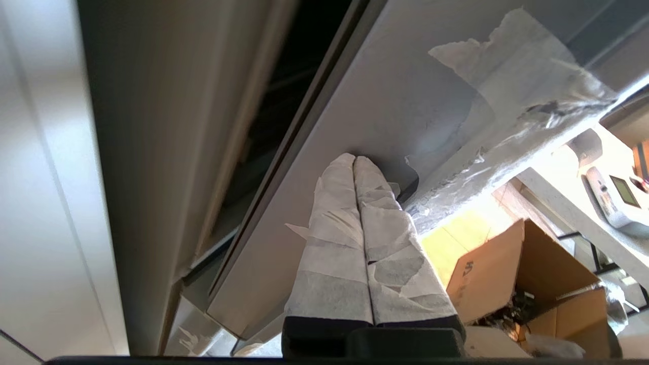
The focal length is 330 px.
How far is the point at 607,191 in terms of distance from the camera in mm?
623

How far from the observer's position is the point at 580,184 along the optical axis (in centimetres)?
66.3

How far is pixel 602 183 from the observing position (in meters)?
0.639
